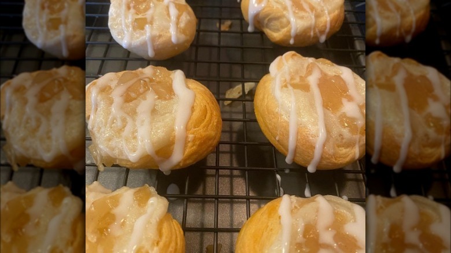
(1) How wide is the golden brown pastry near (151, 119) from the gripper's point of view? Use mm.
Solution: 76 mm.
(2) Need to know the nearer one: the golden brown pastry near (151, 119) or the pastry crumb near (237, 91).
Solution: The golden brown pastry.
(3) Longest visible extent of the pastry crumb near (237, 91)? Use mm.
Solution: 25 mm.
